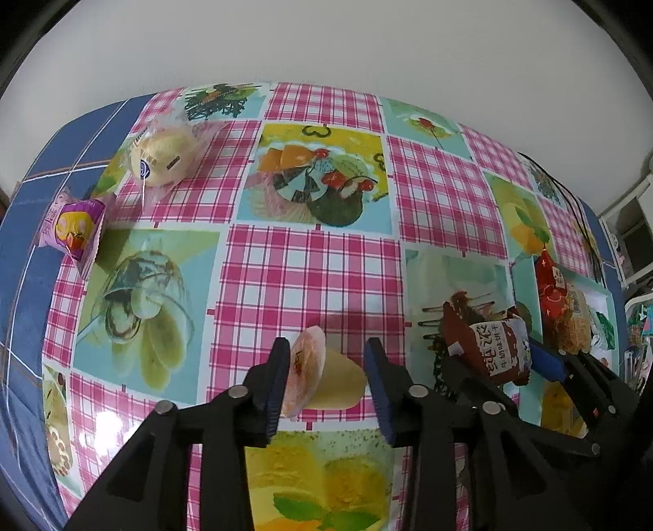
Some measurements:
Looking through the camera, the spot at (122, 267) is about 0.140 m away.
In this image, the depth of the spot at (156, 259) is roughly 0.147 m.
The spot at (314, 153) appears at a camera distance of 0.194 m.
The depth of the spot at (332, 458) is 0.123 m.
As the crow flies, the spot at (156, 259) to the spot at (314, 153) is 0.151 m.
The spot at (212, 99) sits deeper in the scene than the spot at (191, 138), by 0.066 m.
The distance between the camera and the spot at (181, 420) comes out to 0.066 m.
